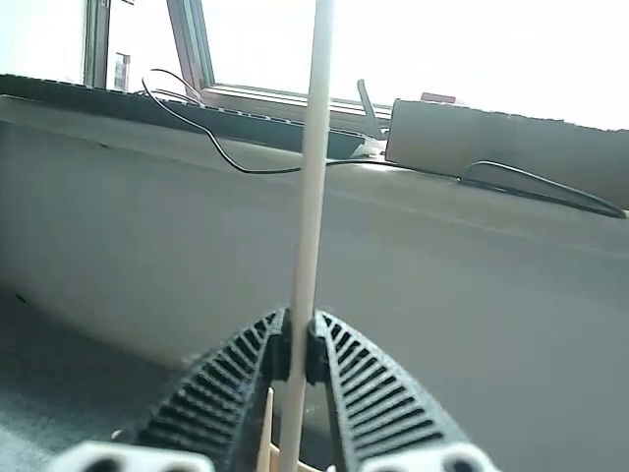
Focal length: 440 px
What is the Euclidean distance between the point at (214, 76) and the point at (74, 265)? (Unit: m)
0.482 metres

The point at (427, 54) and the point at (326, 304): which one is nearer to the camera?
the point at (326, 304)

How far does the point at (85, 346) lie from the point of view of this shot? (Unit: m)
0.542 metres

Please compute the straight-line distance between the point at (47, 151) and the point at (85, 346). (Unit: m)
0.243 metres

